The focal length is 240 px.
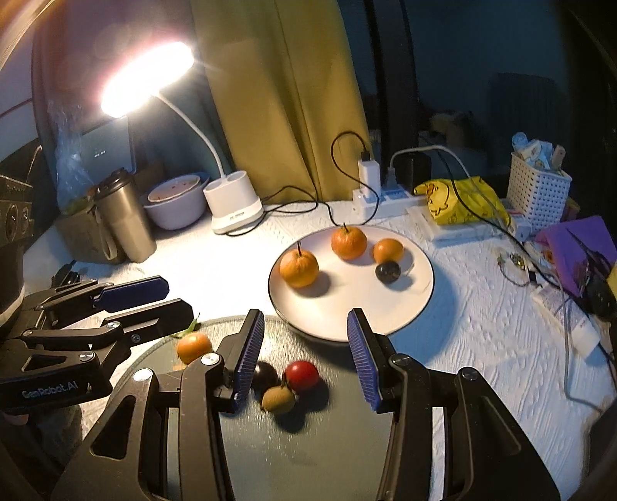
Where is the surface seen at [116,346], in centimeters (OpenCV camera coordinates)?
(-9.1, 4.6, 8.0)

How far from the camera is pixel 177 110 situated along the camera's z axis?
0.926ft

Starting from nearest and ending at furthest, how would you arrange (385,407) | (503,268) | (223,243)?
(385,407), (503,268), (223,243)

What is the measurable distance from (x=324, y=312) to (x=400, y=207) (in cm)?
23.2

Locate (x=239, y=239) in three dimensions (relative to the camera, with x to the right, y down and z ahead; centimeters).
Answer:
(-11.1, -2.0, 39.0)

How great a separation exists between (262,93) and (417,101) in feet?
0.917

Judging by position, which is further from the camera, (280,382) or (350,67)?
(350,67)

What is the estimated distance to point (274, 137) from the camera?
0.377 meters

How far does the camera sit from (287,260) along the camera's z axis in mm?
262

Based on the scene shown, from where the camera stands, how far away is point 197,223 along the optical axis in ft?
1.508

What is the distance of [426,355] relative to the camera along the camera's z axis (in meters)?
0.181

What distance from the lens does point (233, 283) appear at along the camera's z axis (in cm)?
30.5

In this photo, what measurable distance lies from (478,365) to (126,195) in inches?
20.53

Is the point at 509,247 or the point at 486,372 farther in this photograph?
the point at 509,247

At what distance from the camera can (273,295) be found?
0.242 metres

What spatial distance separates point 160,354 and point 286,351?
0.490ft

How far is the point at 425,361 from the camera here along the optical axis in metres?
0.177

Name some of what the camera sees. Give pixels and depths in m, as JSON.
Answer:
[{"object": "white plate", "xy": [420, 285], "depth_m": 0.233}, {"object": "grey tray", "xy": [309, 443], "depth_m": 0.137}]
